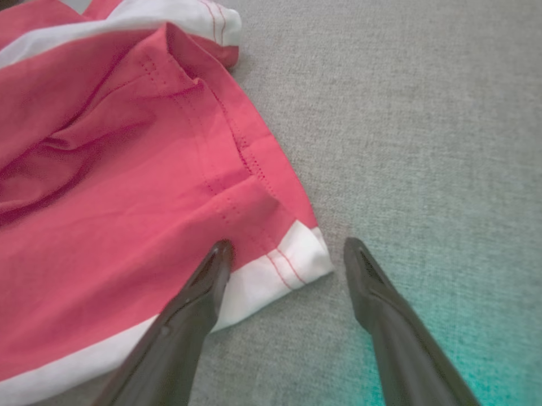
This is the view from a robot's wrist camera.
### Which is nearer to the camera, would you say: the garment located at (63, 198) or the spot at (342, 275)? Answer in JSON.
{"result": "spot at (342, 275)"}

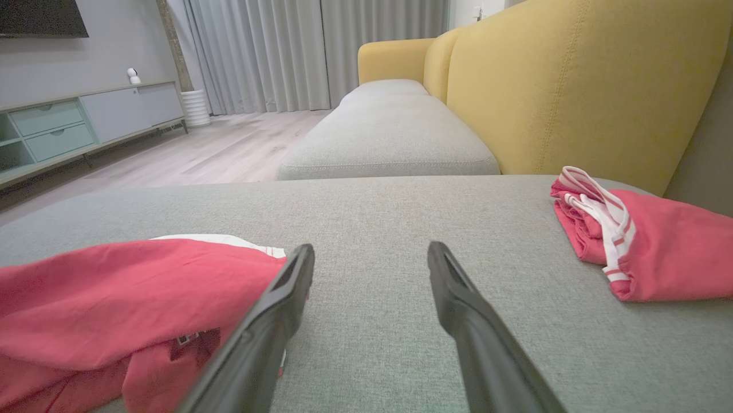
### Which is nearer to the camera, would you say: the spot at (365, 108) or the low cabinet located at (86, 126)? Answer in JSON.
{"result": "spot at (365, 108)"}

